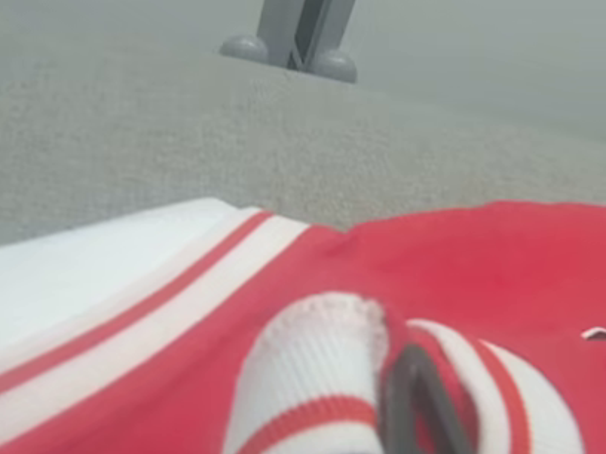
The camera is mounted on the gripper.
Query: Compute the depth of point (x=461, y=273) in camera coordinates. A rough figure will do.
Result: Along the camera's viewing axis, point (x=461, y=273) is 223 mm out.
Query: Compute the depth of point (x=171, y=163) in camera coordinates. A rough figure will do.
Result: Along the camera's viewing axis, point (x=171, y=163) is 255 mm out.
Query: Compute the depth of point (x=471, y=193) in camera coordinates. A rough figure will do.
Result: Along the camera's viewing axis, point (x=471, y=193) is 293 mm out.
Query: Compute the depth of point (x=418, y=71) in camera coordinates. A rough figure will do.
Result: Along the camera's viewing axis, point (x=418, y=71) is 659 mm out.
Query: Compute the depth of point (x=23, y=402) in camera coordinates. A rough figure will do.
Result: Along the camera's viewing axis, point (x=23, y=402) is 143 mm out.
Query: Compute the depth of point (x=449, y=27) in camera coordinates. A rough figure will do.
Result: Along the camera's viewing axis, point (x=449, y=27) is 631 mm out.
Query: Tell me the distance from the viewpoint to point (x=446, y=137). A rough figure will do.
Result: From where the picture was taken, point (x=446, y=137) is about 332 mm away.
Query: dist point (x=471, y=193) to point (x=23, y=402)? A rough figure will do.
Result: The segment joining point (x=471, y=193) and point (x=23, y=402) has a length of 199 mm.
